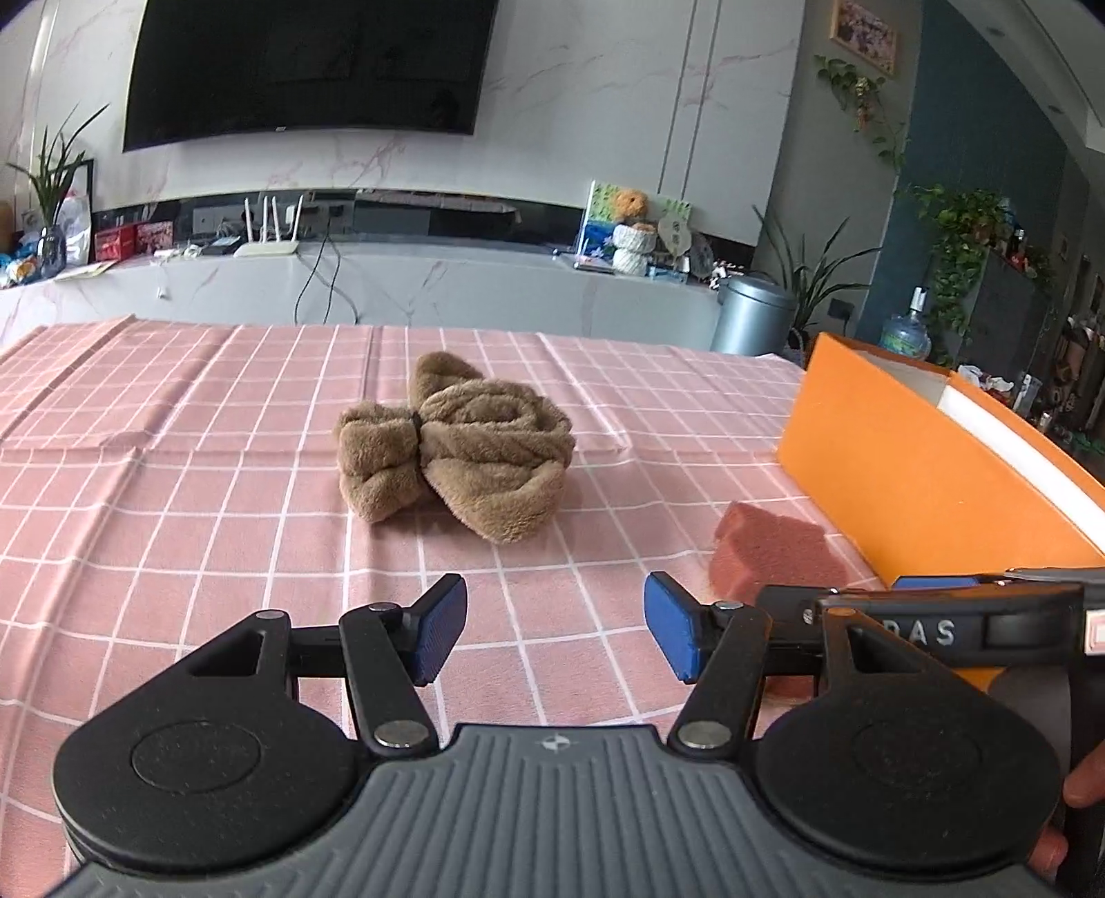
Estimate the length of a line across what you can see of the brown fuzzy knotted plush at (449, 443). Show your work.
Actual span ≈ 12.4 cm
Edges: (336, 426), (569, 463)
Apparent span = sqrt((569 - 336)^2 + (463 - 426)^2) = 236 px
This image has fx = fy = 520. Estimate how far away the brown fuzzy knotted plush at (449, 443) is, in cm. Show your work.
Depth = focal length * actual span / apparent span = 520 * 12.4 / 236 = 27.3 cm
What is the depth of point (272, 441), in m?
0.310
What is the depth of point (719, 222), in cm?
174.6
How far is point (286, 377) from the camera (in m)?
0.391
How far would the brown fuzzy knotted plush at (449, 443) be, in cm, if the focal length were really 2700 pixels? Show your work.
Depth = focal length * actual span / apparent span = 2700 * 12.4 / 236 = 141.9 cm
